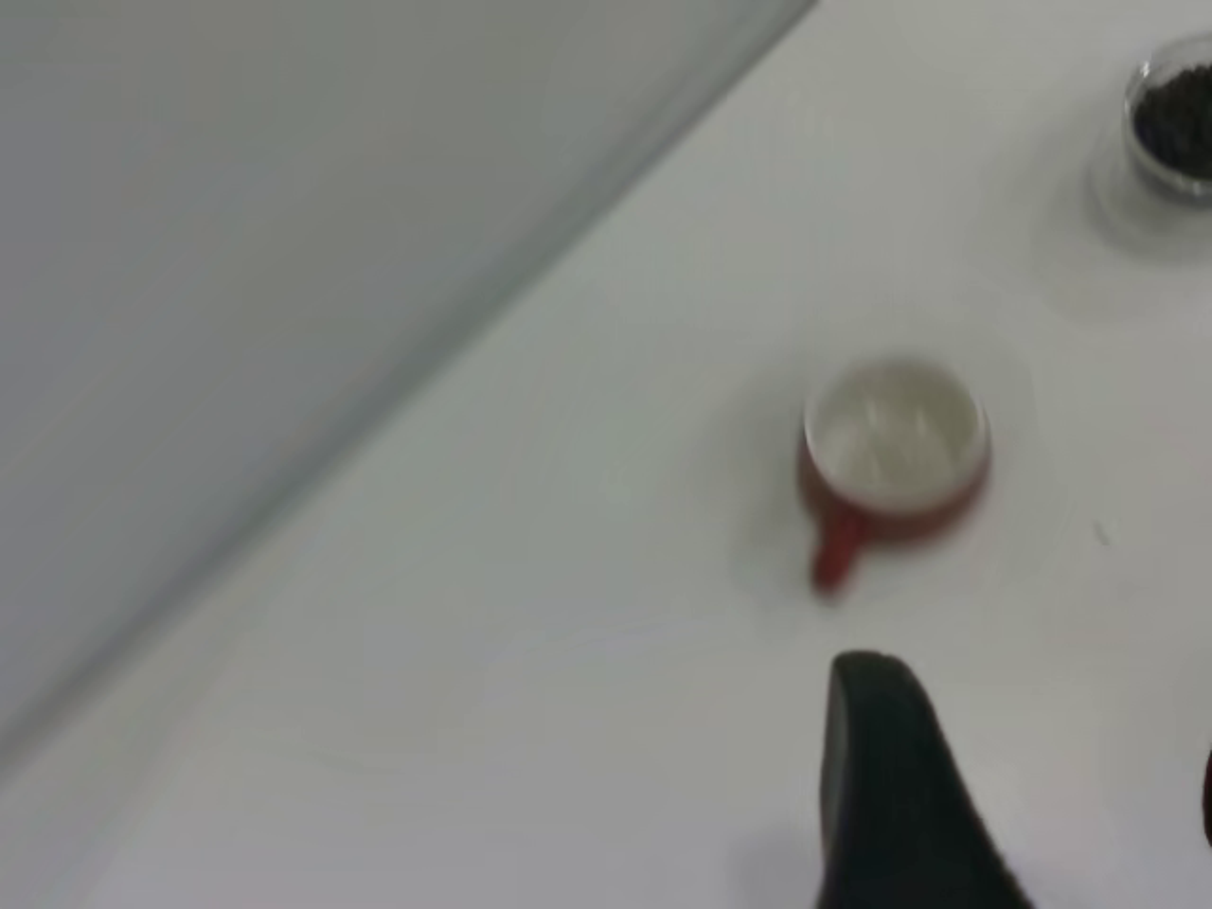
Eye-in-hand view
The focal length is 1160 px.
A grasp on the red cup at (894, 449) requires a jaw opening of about 10 cm.
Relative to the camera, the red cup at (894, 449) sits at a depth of 61 cm.
